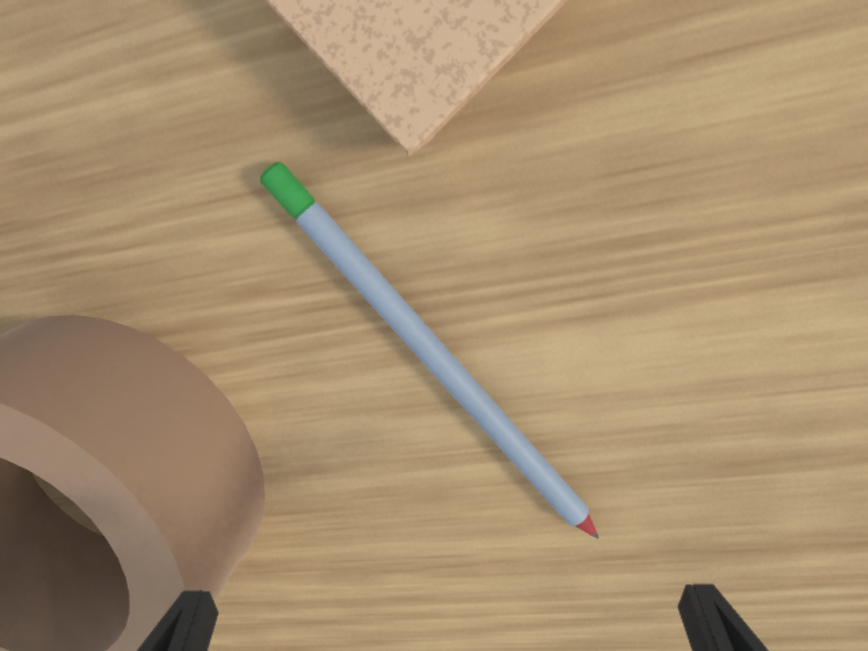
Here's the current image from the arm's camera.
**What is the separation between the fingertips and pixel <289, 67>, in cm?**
12.7 centimeters

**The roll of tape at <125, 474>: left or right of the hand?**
left

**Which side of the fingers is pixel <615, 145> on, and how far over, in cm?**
4.0 centimeters right

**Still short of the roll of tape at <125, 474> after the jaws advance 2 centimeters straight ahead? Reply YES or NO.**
YES

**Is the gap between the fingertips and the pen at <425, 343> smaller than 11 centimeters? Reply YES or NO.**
YES

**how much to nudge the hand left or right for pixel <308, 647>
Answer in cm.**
5.0 centimeters left

